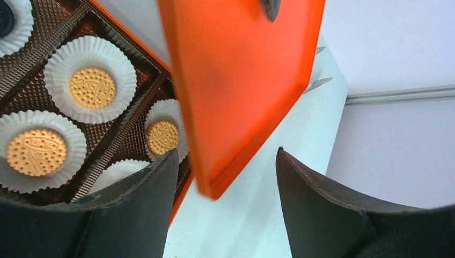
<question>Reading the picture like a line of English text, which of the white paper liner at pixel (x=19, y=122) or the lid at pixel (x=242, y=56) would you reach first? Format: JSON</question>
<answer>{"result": "the white paper liner"}</answer>
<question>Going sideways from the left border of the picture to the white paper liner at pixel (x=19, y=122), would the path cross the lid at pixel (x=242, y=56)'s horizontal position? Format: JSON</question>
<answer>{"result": "no"}</answer>
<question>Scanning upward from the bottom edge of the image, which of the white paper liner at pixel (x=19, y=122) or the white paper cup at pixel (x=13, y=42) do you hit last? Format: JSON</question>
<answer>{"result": "the white paper cup"}</answer>
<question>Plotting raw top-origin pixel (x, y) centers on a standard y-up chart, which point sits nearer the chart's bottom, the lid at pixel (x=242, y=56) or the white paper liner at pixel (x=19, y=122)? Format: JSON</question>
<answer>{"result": "the lid"}</answer>
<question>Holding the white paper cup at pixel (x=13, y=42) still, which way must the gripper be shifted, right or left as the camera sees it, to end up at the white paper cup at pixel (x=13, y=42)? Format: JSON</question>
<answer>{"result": "left"}</answer>
